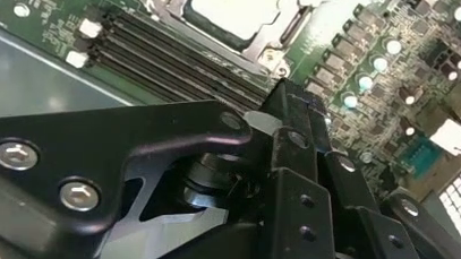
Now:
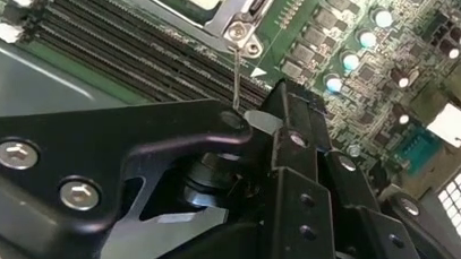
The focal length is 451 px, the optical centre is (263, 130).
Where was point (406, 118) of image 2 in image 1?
[411, 130]
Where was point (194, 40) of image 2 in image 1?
[231, 64]
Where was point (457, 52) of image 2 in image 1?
[455, 74]
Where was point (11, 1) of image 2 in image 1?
[81, 33]
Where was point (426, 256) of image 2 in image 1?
on the gripper
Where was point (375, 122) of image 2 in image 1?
[385, 133]
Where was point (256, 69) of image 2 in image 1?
hidden
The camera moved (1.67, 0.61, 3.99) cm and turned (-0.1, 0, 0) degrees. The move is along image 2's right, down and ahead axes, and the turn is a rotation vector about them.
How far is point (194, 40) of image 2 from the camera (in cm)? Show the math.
In image 1: (231, 64)
Lens distortion: small
Corrected for the turn = (231, 64) rotated by (0.1, 0, 0) degrees = (231, 63)
Disparity in x = 231 - 194 = 37 px
Pixels from centre = 231 - 263 = -32 px
Depth = (focal length × move right - pixels from centre × move ahead) / disparity = (451 × 1.67 - (-32) × 3.99) / 37 = (753.17 - (-127.68)) / 37 = 880.85 / 37 = 23.8 cm
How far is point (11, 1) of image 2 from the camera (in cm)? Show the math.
In image 1: (81, 33)
Lens distortion: small
Corrected for the turn = (81, 33) rotated by (0.1, 0, 0) degrees = (81, 32)
Disparity in x = 81 - 11 = 70 px
Pixels from centre = 81 - 263 = -182 px
Depth = (focal length × move right - pixels from centre × move ahead) / disparity = (451 × 1.67 - (-182) × 3.99) / 70 = (753.17 - (-726.18)) / 70 = 1479.35 / 70 = 21.1 cm
